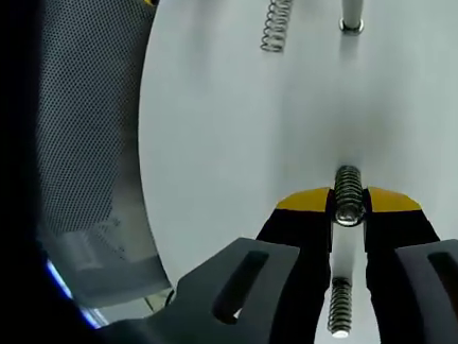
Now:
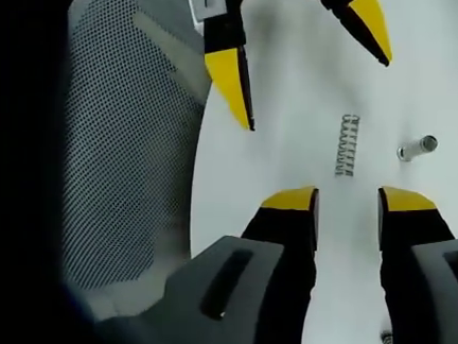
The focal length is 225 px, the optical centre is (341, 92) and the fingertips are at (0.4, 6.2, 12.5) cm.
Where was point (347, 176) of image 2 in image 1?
[275, 53]
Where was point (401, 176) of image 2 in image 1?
[343, 56]
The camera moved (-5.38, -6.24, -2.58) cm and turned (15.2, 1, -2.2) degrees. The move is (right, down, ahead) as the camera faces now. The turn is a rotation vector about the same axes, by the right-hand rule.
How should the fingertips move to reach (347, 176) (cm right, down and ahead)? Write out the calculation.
Same point in image 1: (275, 53)
Lens distortion: small
Without the rotation = (275, 53) rotated by (-15.2, -1, 2.2) degrees = (272, 111)
Parallax in x = 272 - 347 = -75 px
Pixels from centre = 272 - 341 = -69 px
Depth = (focal length × move right - pixels from centre × move ahead) / parallax = (225 × (-5.38) - (-69) × (-2.58)) / (-75) = (-1210.5 - 178.02) / (-75) = -1388.52 / (-75) = 18.5 cm
Right of the camera ≈ 0.5 cm
Down from the camera ≈ 7.2 cm
From the fingertips = (right, down, depth) - fingertips = (0.5, 7.2, 18.5) - (0.4, 6.2, 12.5) = (0.1, 1.0, 6.0) cm
Between the fingers? no
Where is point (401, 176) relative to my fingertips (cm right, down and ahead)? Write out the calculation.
Same point in image 1: (343, 56)
Lens distortion: too large to triangulate
Depth by eye ≈ 18.3 cm
Right of the camera ≈ 5.3 cm
Down from the camera ≈ 7.4 cm
From the fingertips = (right, down, depth) - fingertips = (5.3, 7.4, 18.3) - (0.4, 6.2, 12.5) = (4.9, 1.2, 5.8) cm
Between the fingers? no
